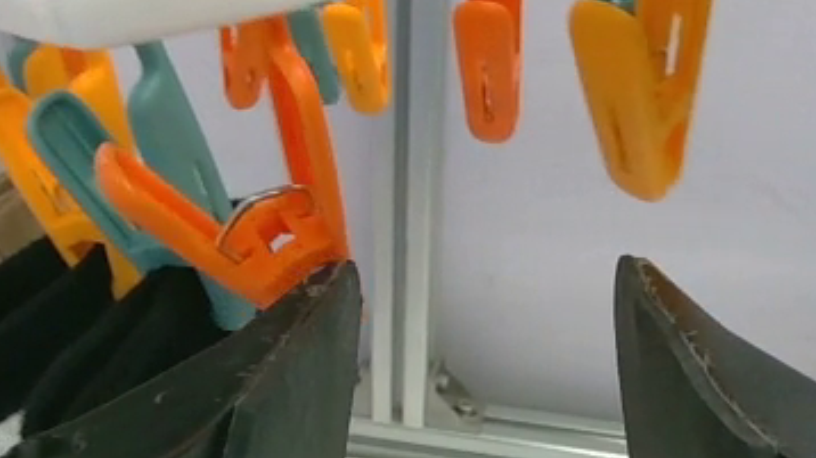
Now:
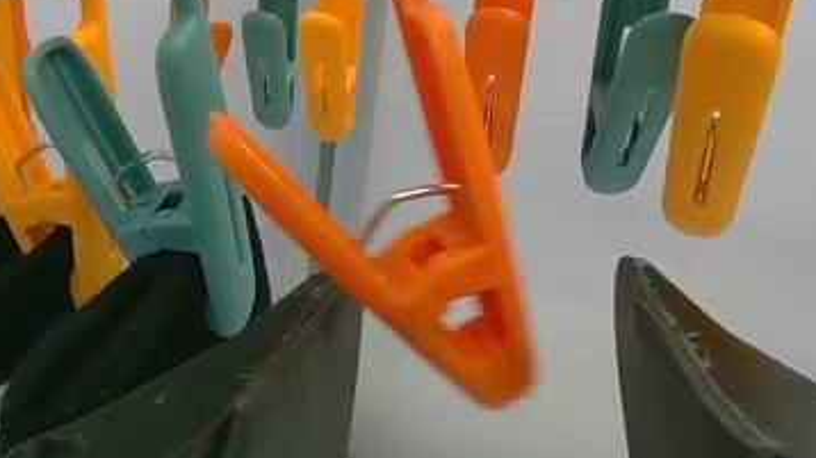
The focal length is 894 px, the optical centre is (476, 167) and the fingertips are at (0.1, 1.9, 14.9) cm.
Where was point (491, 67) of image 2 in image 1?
[480, 53]
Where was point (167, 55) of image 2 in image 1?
[135, 108]
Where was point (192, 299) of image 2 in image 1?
[195, 307]
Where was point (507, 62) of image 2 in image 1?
[493, 47]
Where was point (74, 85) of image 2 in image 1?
[76, 129]
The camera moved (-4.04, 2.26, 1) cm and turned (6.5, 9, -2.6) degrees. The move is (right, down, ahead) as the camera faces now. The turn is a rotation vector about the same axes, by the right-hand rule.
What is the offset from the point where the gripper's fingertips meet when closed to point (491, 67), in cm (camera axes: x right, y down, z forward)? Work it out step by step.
In image 1: (480, 53)
Lens distortion: small
With the camera's turn undone = (480, 53) rotated by (-6.5, -9, 2.6) degrees = (342, 152)
Shift in x = 342 - 491 = -149 px
Pixels from centre = 342 - 476 = -134 px
Depth = (focal length · move right - pixels from centre · move ahead) / shift = (894 · (-4.04) - (-134) · 1) / (-149) = (-3611.76 - (-134)) / (-149) = -3477.76 / (-149) = 23.3 cm
Right of the camera = (x - centre x) · depth / focal length = (491 - 476) · 23.3 / 894 = 0.4 cm
Down from the camera = (y - centre y) · depth / focal length = (67 - 167) · 23.3 / 894 = -2.6 cm
From the fingertips = (right, down, depth) - fingertips = (0.4, -2.6, 23.3) - (0.1, 1.9, 14.9) = (0.3, -4.5, 8.4) cm
Would the fingertips close on that exact spot? no
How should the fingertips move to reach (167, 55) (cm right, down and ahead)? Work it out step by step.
In image 1: (135, 108)
Lens distortion: small
With the camera's turn undone = (135, 108) rotated by (-6.5, -9, 2.6) degrees = (-36, 189)
Shift in x = -36 - 167 = -203 px
Pixels from centre = -36 - 476 = -512 px
Depth = (focal length · move right - pixels from centre · move ahead) / shift = (894 · (-4.04) - (-512) · 1) / (-203) = (-3611.76 - (-512)) / (-203) = -3099.76 / (-203) = 15.3 cm
Right of the camera = (x - centre x) · depth / focal length = (167 - 476) · 15.3 / 894 = -5.3 cm
Down from the camera = (y - centre y) · depth / focal length = (55 - 167) · 15.3 / 894 = -1.9 cm
From the fingertips = (right, down, depth) - fingertips = (-5.3, -1.9, 15.3) - (0.1, 1.9, 14.9) = (-5.4, -3.8, 0.4) cm
Would the fingertips close on that exact spot? no
